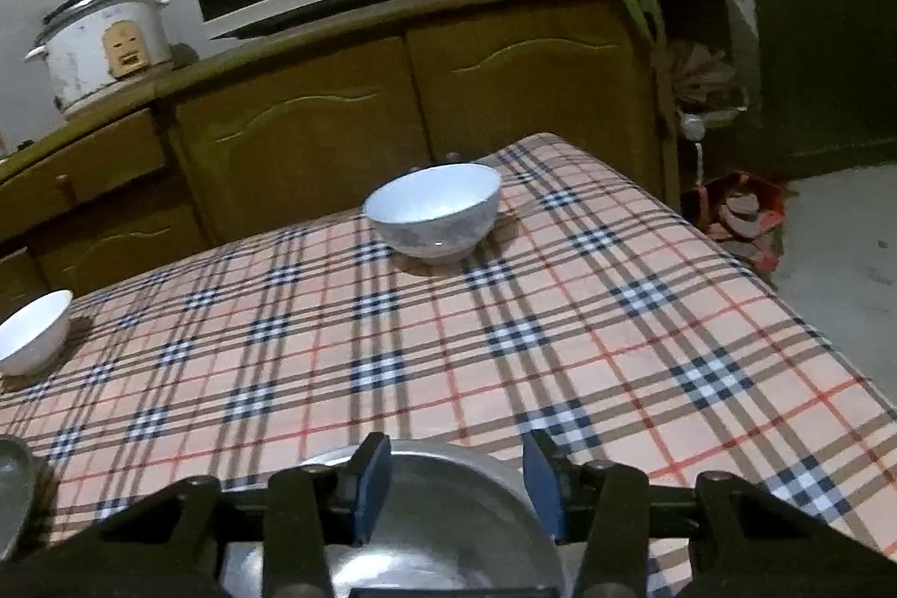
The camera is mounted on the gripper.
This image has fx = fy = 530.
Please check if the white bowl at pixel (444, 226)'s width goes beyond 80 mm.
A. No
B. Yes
B
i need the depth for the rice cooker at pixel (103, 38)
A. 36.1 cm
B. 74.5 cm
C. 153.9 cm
B
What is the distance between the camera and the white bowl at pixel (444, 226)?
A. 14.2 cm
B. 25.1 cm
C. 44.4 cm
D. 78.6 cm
C
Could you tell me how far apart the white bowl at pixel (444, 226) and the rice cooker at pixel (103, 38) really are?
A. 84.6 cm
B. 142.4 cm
A
